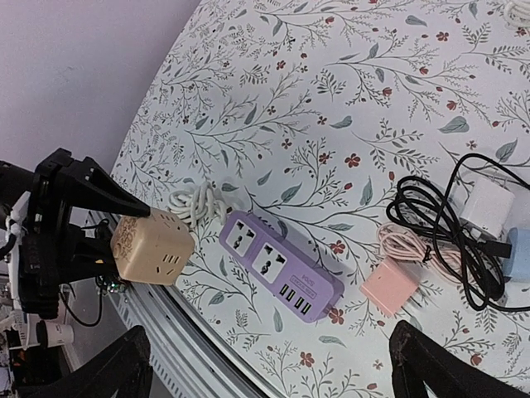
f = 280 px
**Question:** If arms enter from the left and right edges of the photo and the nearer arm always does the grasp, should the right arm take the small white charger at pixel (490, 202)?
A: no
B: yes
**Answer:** B

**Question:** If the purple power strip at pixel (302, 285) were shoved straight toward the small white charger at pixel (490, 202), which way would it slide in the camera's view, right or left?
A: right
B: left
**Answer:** A

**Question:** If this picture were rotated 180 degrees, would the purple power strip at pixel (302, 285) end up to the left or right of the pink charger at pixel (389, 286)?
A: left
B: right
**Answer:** B

